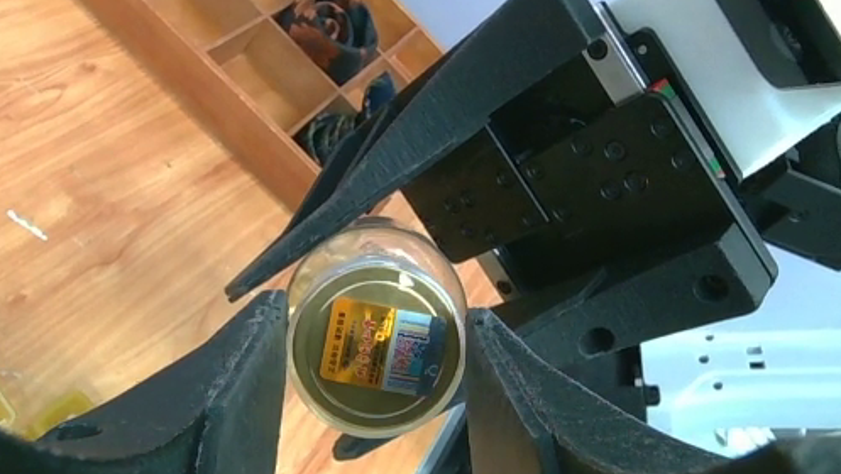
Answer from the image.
Measure how far the sticker seen at (383,347) is from the gripper's fingertips. [centimeters]
Answer:
0.9 cm
